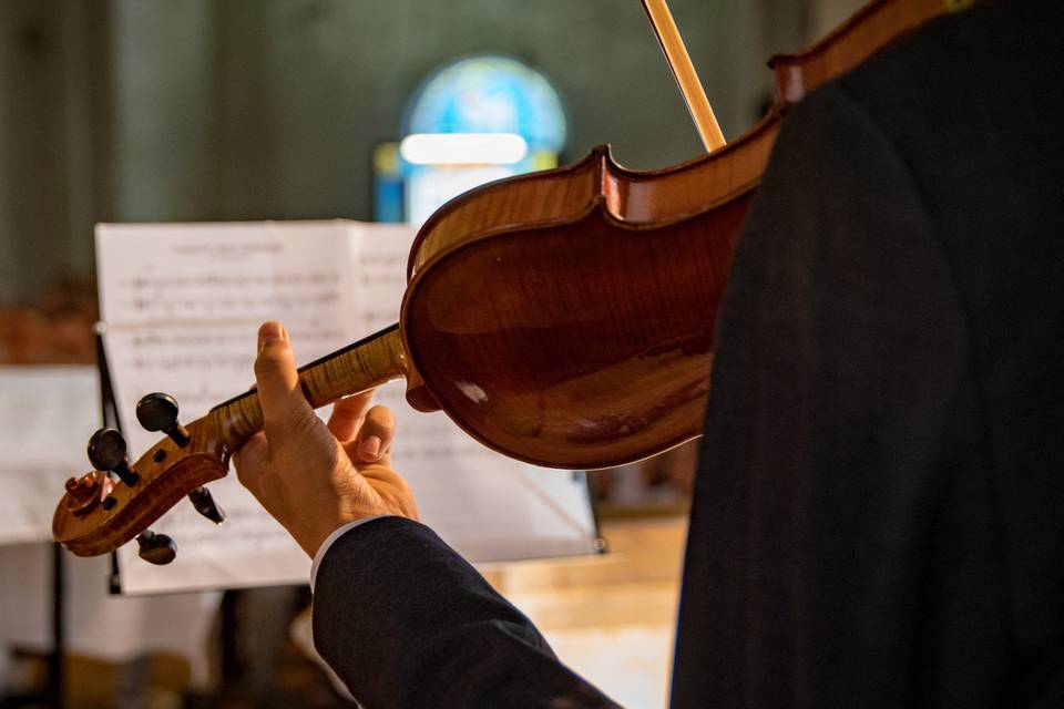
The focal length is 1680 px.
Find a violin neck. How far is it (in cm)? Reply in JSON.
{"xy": [320, 382], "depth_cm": 102.2}
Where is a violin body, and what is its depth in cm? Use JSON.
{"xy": [576, 306], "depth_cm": 90.2}
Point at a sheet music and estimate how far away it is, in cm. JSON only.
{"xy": [321, 310], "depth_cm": 146.6}
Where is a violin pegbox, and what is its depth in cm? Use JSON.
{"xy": [141, 484], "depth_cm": 105.7}
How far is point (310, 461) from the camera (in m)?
0.963
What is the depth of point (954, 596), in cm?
63.3
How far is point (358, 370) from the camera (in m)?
1.024
